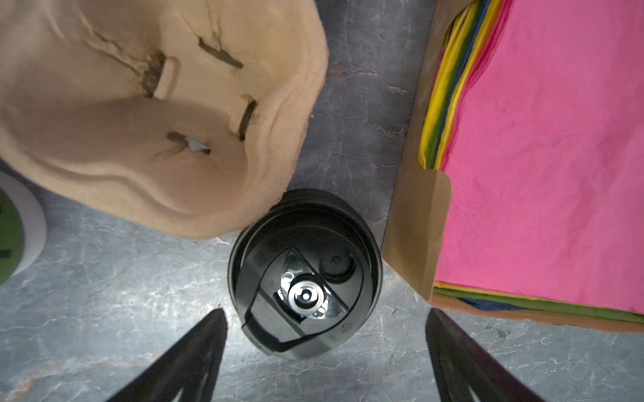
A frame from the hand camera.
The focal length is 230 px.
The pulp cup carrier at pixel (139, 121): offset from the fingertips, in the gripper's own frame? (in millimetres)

Left 91 mm; up 67 mm; forward 55 mm

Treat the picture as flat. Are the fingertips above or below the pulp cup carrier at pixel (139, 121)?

Below

